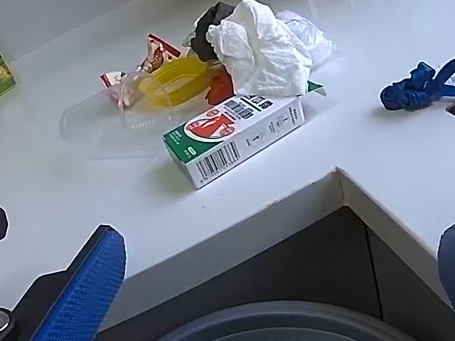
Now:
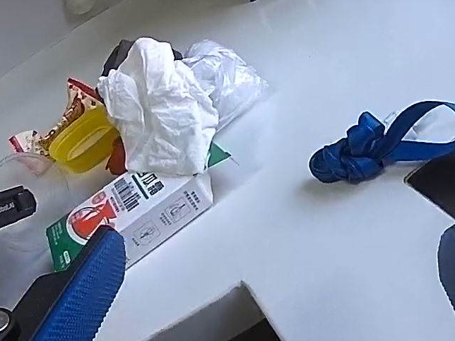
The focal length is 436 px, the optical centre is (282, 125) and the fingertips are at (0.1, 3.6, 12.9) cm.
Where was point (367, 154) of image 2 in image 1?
[423, 89]
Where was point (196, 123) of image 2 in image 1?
[298, 62]
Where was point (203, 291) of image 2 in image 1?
[308, 174]
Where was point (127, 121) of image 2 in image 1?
[237, 58]
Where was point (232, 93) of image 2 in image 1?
[313, 49]
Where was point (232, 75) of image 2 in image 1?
[314, 36]
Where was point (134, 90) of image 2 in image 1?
[245, 35]
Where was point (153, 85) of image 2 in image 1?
[263, 32]
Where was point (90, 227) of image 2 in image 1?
[207, 132]
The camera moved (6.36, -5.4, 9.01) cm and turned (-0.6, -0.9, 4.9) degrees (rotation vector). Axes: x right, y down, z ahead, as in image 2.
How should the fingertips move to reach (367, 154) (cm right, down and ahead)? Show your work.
In image 1: (423, 89)
Lens distortion: small
Corrected for the turn = (423, 89) rotated by (0.6, 0.9, -4.9) degrees = (427, 72)
Disparity in y = 72 - 154 = -82 px
Pixels from centre = 72 - 125 = -53 px
Depth = (focal length · move down - pixels from centre · move ahead) / disparity = (436 · (-5.4) - (-53) · 9.01) / (-82) = (-2354.4 - (-477.53)) / (-82) = -1876.87 / (-82) = 22.9 cm
Right of the camera ≈ 4.6 cm
Down from the camera ≈ 1.6 cm
Offset = (right, down, depth) - fingertips = (4.6, 1.6, 22.9) - (0.1, 3.6, 12.9) = (4.5, -2.0, 10.0) cm
Between the fingers? no
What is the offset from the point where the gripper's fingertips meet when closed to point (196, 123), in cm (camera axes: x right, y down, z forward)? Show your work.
In image 1: (298, 62)
Lens distortion: small
Corrected for the turn = (298, 62) rotated by (0.6, 0.9, -4.9) degrees = (299, 56)
Disparity in x = 299 - 196 = 103 px
Pixels from centre = 299 - 282 = 17 px
Depth = (focal length · move right - pixels from centre · move ahead) / disparity = (436 · 6.36 - 17 · 9.01) / 103 = (2772.96 - 153.17) / 103 = 2619.79 / 103 = 25.4 cm
Right of the camera = (x - centre x) · depth / focal length = (196 - 282) · 25.4 / 436 = -5.0 cm
Down from the camera = (y - centre y) · depth / focal length = (123 - 125) · 25.4 / 436 = -0.1 cm
Offset = (right, down, depth) - fingertips = (-5.0, -0.1, 25.4) - (0.1, 3.6, 12.9) = (-5.1, -3.7, 12.5) cm
Between the fingers? no
